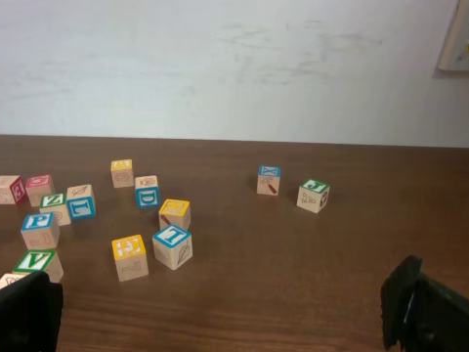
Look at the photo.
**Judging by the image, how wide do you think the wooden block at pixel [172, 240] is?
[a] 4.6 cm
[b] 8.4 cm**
[a]

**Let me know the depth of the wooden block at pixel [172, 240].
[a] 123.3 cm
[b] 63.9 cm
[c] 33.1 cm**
[c]

